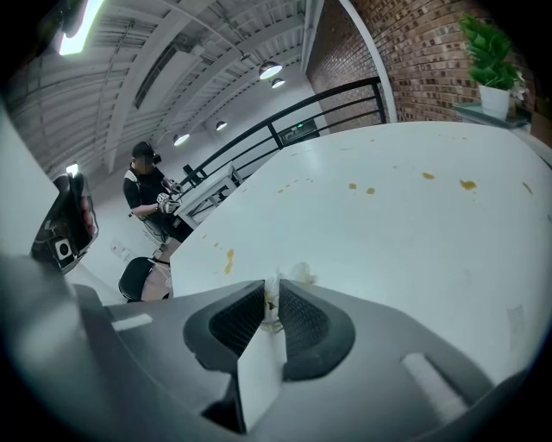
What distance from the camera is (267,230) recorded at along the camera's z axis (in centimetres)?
18.2

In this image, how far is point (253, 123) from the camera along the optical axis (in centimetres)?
510.6

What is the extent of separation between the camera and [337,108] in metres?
1.15

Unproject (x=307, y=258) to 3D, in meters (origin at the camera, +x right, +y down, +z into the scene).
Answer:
(0.034, 0.043, 0.120)

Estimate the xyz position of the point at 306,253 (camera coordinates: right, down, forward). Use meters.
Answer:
(0.035, 0.039, 0.125)

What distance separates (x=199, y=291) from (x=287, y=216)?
16.9cm

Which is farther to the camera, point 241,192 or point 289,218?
point 241,192

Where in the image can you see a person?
[147, 203]

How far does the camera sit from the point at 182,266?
23.3 centimetres

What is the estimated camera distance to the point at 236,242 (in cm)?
19.9

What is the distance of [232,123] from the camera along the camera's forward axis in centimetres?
509.2

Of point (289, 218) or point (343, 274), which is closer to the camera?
point (343, 274)

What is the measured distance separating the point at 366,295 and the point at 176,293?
0.27 metres

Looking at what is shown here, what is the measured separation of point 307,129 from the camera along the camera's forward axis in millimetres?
5275

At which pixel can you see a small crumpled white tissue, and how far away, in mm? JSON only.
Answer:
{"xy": [293, 275], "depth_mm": 121}

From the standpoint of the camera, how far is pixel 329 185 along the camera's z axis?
18.6 centimetres

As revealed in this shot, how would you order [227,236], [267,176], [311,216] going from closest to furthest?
[311,216] < [227,236] < [267,176]

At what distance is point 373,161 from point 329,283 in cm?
20.0

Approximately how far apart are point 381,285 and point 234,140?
199.5 centimetres
